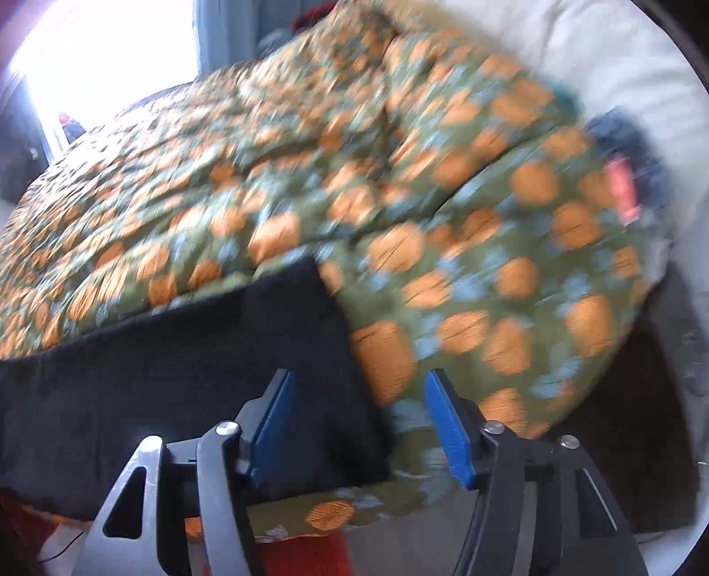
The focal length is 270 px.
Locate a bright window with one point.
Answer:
(111,44)

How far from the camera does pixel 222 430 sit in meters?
0.067

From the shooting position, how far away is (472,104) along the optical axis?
0.585 feet

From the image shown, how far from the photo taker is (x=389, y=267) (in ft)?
0.582

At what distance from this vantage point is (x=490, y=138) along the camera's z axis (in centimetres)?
16.1

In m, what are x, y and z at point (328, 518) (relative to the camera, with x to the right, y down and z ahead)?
(-0.019, 0.127, 0.125)

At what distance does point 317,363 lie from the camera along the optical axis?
0.139m

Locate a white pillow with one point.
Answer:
[576,66]

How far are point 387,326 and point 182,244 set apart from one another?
0.632ft

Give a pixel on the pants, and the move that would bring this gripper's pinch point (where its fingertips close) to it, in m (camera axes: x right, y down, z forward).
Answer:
[177,377], offset (-0.108, 0.006, 0.001)

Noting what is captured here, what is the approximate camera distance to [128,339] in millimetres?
132

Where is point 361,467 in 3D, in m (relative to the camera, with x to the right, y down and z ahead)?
(0.001, 0.079, 0.117)

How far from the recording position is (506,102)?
0.165m

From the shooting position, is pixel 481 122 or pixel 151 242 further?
pixel 151 242

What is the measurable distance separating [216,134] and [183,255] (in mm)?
324

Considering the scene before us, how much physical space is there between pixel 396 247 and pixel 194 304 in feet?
0.466

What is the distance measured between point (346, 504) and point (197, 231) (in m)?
0.245

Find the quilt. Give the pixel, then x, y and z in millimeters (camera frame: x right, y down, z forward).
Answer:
[443, 212], at (58, -63, 175)

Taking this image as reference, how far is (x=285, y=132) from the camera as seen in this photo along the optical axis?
34.5cm

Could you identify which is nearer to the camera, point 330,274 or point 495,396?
point 495,396
